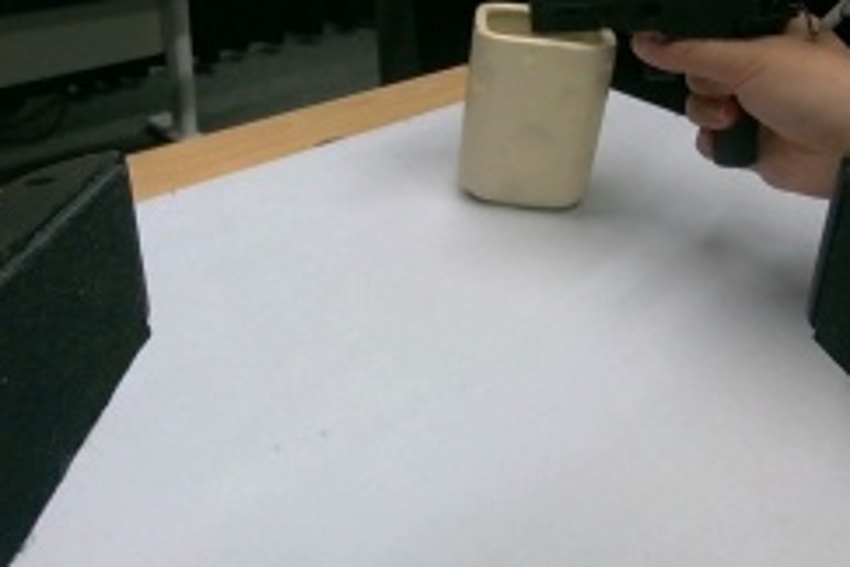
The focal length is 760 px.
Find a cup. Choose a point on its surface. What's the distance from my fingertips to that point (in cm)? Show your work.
Where the fingertips would meet: pixel (491, 234), depth ≈ 11.2 cm
Cup: pixel (540, 71), depth ≈ 42.6 cm
Forward = object depth − fingertip depth = 42.6 − 11.2 = 31.4 cm
Right of the fingertips ≈ 5.6 cm
Down from the fingertips ≈ -8.6 cm
Distance = √(forward² + right² + down²) = √(31.4² + 5.6² + (-8.6)²) = 33.0 cm
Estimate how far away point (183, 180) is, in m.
0.505
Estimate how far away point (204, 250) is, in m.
0.413
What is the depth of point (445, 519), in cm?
27.4
